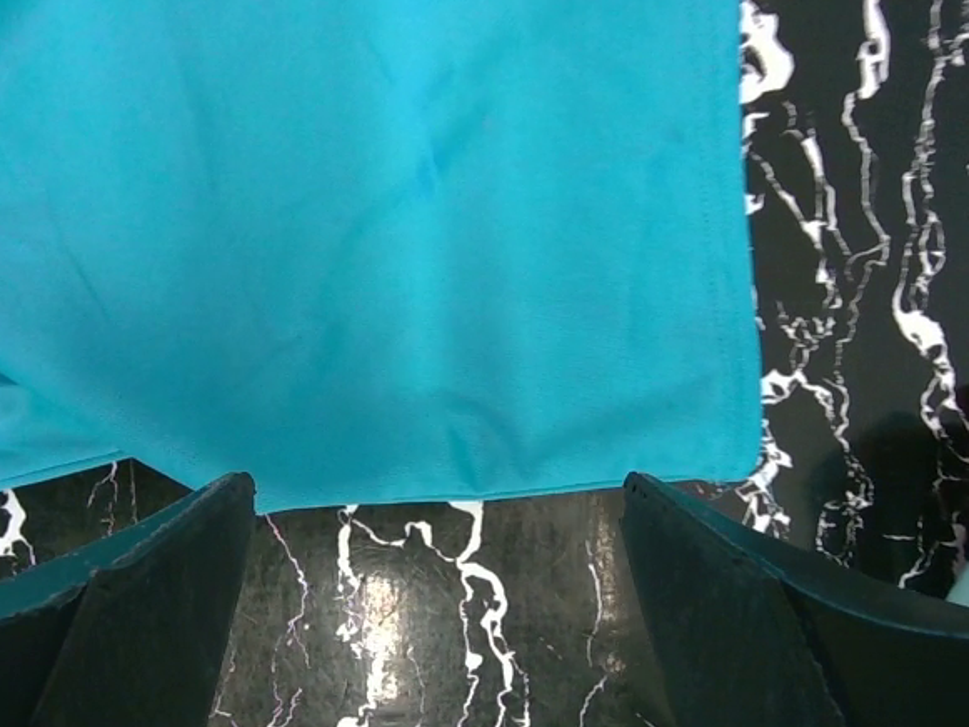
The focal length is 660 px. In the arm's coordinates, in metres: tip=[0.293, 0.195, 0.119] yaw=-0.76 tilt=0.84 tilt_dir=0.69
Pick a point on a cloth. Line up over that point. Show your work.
Cloth: pixel (381, 249)
Spot straight below the gripper: (405, 450)
Error right in the image ≈ -0.009 m
Error up in the image ≈ 0.074 m
Image right, in the arm's axes = (cos(yaw), sin(yaw)) = (cos(-0.76), sin(-0.76)) = (0.725, -0.689)
Image up, in the arm's axes = (-sin(yaw), cos(yaw)) = (0.689, 0.725)
Move = error right * image right + error up * image up = -0.009 * (0.725, -0.689) + 0.074 * (0.689, 0.725) = (0.044, 0.060) m
Goal = tip + move = (0.293, 0.195) + (0.044, 0.060) = (0.337, 0.255) m
Distance to move = sqrt(0.044^2 + 0.060^2) = 0.074 m
Lined up to begin with (within 0.02 m)? 0.074 >= 0.02, so no
